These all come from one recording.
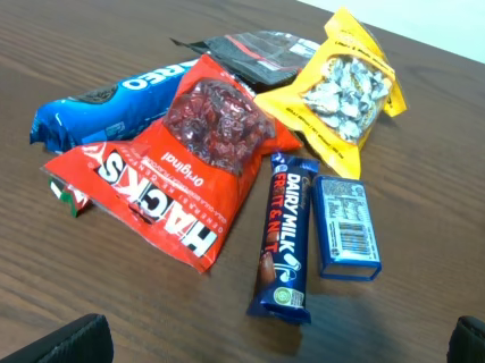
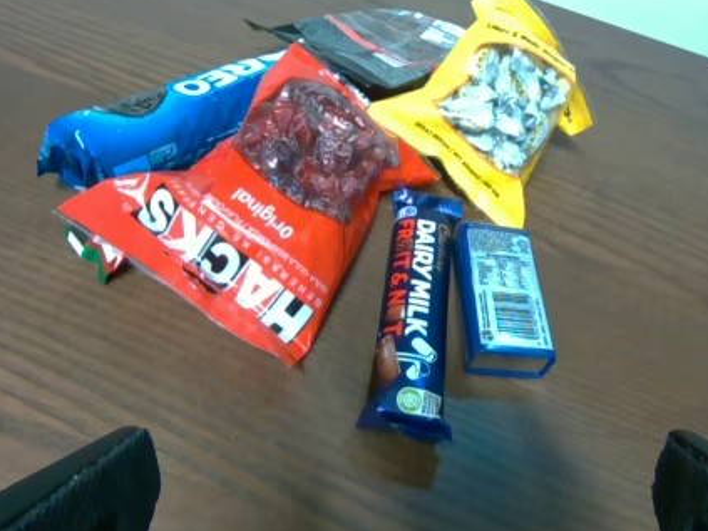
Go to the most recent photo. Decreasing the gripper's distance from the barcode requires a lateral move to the right.
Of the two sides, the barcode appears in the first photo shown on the right.
